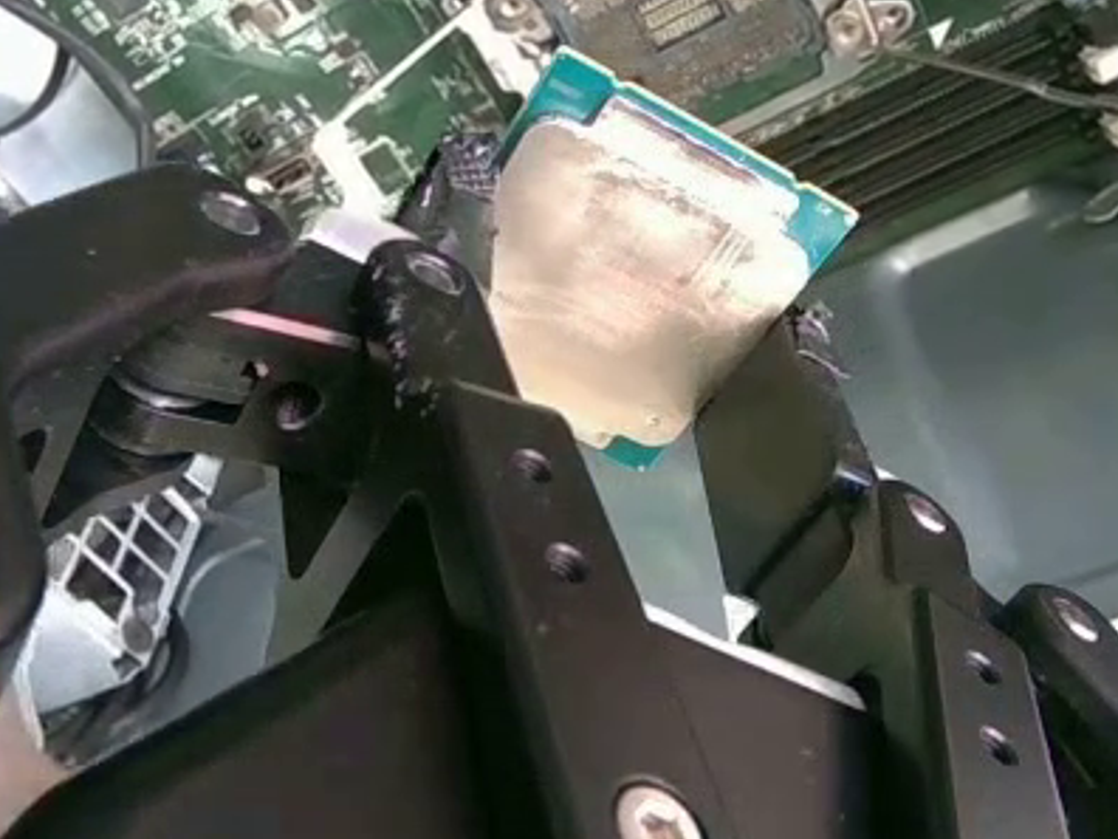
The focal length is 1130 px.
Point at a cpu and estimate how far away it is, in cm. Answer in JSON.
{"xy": [636, 261], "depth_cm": 14.5}
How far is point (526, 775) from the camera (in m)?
0.063
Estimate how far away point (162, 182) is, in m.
0.102
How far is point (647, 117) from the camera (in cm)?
13.6
